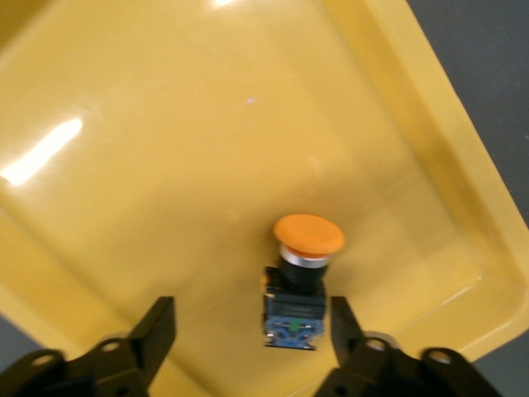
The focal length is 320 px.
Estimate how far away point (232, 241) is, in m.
0.202
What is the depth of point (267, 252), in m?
0.206
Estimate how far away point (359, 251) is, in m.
0.208
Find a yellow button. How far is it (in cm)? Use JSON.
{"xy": [311, 236], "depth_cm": 17.5}
